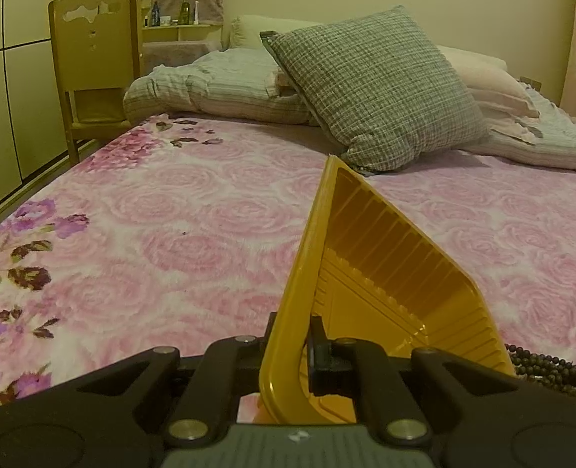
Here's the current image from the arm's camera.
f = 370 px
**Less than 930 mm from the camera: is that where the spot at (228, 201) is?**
yes

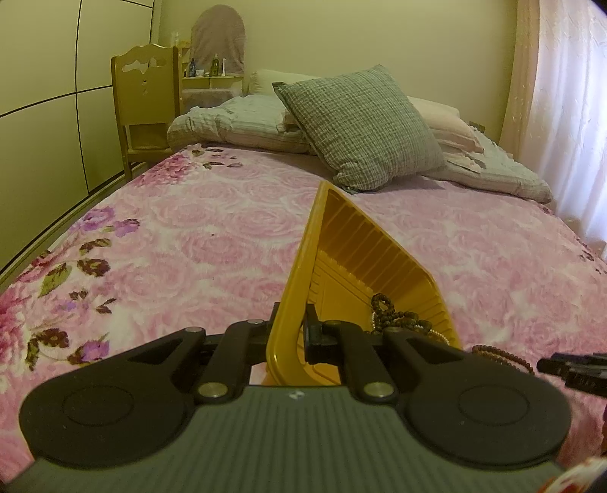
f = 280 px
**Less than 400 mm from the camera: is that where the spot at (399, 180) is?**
no

